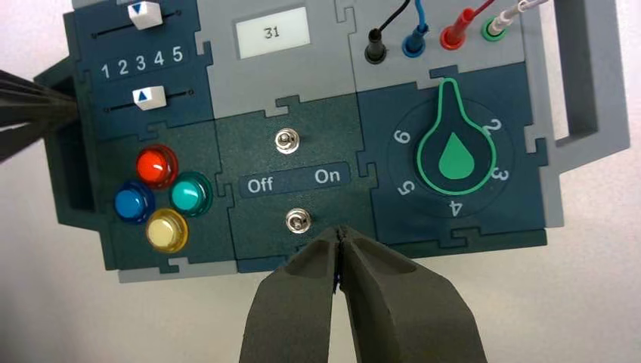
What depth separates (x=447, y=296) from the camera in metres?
0.076

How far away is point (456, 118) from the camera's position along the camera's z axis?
0.175 m

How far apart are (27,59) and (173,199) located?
286 mm

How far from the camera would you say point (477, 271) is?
10.84 inches

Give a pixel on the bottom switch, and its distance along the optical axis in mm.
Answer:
(298,222), 214 mm

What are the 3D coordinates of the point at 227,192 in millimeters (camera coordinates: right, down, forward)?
(-64, 9, 224)

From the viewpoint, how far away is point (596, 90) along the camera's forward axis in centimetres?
18.0

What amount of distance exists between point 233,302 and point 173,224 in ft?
0.427

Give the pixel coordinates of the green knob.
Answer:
(455, 147)

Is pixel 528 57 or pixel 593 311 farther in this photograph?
pixel 593 311

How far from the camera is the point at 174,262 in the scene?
23.5 centimetres

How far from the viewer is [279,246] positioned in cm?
21.9

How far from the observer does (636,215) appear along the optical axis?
25.3cm

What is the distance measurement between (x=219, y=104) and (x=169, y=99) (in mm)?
39

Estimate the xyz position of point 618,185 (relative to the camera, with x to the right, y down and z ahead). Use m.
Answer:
(0.238, 0.005, 0.253)

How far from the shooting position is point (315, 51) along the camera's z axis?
0.208 metres

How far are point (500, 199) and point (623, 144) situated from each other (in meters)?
0.070

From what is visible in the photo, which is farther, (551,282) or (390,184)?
(551,282)

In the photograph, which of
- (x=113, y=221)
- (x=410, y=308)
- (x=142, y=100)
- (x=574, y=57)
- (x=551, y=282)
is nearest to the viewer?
(x=410, y=308)
